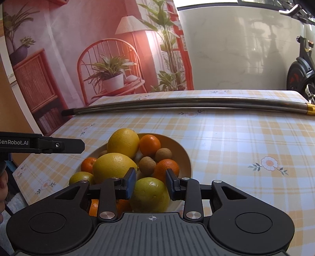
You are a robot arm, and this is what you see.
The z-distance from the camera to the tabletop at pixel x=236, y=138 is 23.9 centimeters.
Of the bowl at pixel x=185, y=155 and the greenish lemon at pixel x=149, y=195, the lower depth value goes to the greenish lemon.
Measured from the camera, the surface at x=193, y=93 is 46.8 centimeters away.
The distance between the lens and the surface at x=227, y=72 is 114.1 centimeters.
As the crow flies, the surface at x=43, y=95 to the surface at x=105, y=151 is 65.8 centimeters.
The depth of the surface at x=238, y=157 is 20.4 centimeters.
